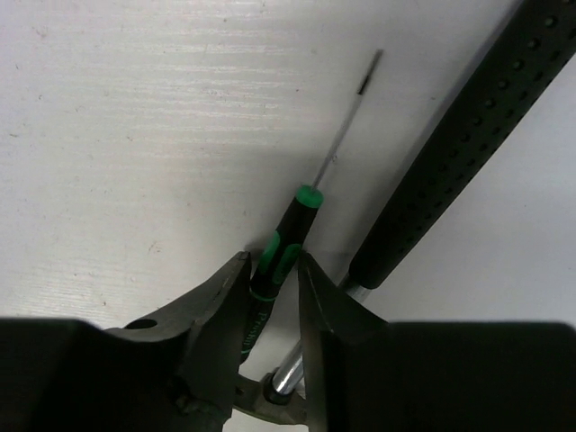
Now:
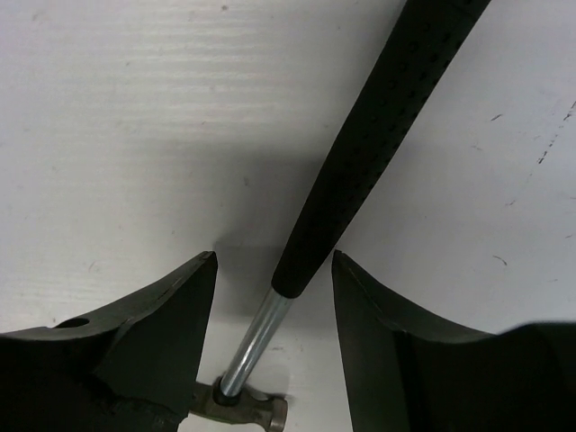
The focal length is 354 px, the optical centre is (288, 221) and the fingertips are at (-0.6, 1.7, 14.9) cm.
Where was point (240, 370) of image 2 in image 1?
[298, 366]
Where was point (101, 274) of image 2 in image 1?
[161, 255]
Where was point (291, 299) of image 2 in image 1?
[369, 289]
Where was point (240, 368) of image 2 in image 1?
[298, 364]
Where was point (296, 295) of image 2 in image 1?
[375, 286]
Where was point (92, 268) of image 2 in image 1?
[152, 248]
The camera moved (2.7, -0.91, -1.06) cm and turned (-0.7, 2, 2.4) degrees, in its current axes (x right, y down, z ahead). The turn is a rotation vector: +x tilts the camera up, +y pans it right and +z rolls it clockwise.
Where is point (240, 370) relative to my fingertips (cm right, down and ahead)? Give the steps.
Match in image 1: (298, 366)
Lens distortion: small
With the camera's turn undone = (298, 366) rotated by (0.7, -2, -2.4) degrees = (292, 361)
Parallax in x = 292 - 240 = 52 px
Pixels from centre = 292 - 288 = 4 px
Depth = (focal length * move right - pixels from centre * move ahead) / parallax = (354 * 2.7 - 4 * (-1.06)) / 52 = (955.8 - (-4.24)) / 52 = 960.04 / 52 = 18.5 cm
Right of the camera = (x - centre x) * depth / focal length = (240 - 288) * 18.5 / 354 = -2.5 cm
Down from the camera = (y - centre y) * depth / focal length = (370 - 221) * 18.5 / 354 = 7.8 cm
Offset = (right, down, depth) - fingertips = (-2.5, 7.8, 18.5) - (-0.6, 1.7, 14.9) = (-1.9, 6.1, 3.6) cm
Between the fingers? no
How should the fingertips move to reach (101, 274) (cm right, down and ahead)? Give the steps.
Match in image 1: (161, 255)
Lens distortion: small
With the camera's turn undone = (161, 255) rotated by (0.7, -2, -2.4) degrees = (149, 257)
Parallax in x = 149 - 101 = 48 px
Pixels from centre = 149 - 288 = -139 px
Depth = (focal length * move right - pixels from centre * move ahead) / parallax = (354 * 2.7 - (-139) * (-1.06)) / 48 = (955.8 - 147.34) / 48 = 808.46 / 48 = 16.8 cm
Right of the camera = (x - centre x) * depth / focal length = (101 - 288) * 16.8 / 354 = -8.9 cm
Down from the camera = (y - centre y) * depth / focal length = (274 - 221) * 16.8 / 354 = 2.5 cm
Offset = (right, down, depth) - fingertips = (-8.9, 2.5, 16.8) - (-0.6, 1.7, 14.9) = (-8.3, 0.8, 1.9) cm
Between the fingers? no
